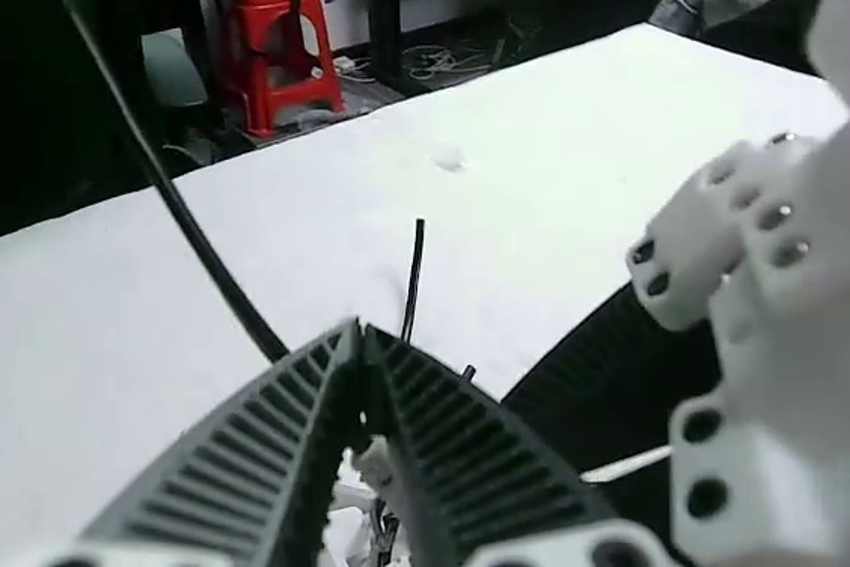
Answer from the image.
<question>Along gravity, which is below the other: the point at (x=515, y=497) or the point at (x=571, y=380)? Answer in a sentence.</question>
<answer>The one that's lower is the point at (x=571, y=380).</answer>
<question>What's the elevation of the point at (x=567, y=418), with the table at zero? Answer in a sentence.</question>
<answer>Measured up from the table, the point at (x=567, y=418) is at 6 inches.</answer>
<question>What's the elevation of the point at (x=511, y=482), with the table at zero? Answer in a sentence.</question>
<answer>Measured up from the table, the point at (x=511, y=482) is at 8 inches.</answer>
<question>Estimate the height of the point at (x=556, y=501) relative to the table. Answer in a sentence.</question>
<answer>The point at (x=556, y=501) is 8 inches above the table.</answer>
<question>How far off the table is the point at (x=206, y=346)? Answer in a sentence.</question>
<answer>The point at (x=206, y=346) is 0 inches above the table.</answer>
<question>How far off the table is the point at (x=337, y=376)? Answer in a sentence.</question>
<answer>The point at (x=337, y=376) is 7 inches above the table.</answer>
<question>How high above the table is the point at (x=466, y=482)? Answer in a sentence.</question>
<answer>The point at (x=466, y=482) is 8 inches above the table.</answer>
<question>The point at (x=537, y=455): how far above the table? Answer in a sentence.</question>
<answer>Relative to the table, the height of the point at (x=537, y=455) is 8 inches.</answer>
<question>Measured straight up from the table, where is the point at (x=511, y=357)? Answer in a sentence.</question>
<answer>The point at (x=511, y=357) is 0 inches above the table.</answer>
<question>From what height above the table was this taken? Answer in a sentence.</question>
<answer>The lens's height over the table is 11 inches.</answer>
